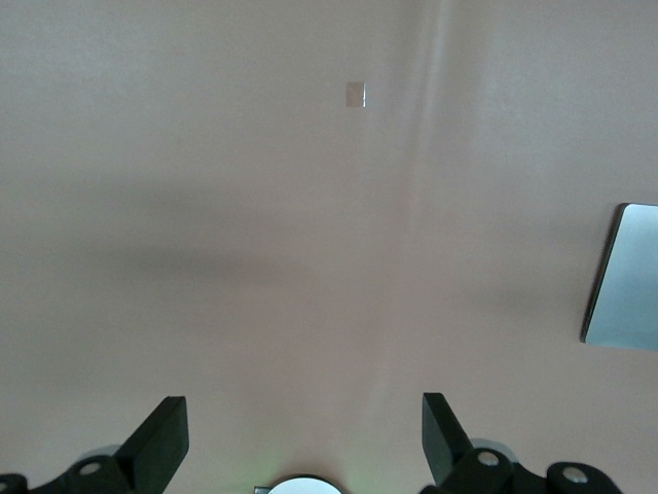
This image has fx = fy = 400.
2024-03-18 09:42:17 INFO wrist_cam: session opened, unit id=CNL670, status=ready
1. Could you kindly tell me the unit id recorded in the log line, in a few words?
Unit id CNL670
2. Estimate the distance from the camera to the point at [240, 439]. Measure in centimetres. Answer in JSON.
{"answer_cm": 64.5}
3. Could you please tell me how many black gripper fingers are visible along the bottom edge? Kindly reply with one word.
Two
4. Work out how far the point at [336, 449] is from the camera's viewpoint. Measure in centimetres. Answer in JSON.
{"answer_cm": 64.8}
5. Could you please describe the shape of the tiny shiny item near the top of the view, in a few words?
Roughly square, slightly taller than wide
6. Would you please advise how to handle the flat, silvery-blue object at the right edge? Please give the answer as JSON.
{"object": "flat silvery-blue object at the right edge", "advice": "Move the camera to see all of it first, then grip it gently by its edges and avoid scratching the smooth top."}
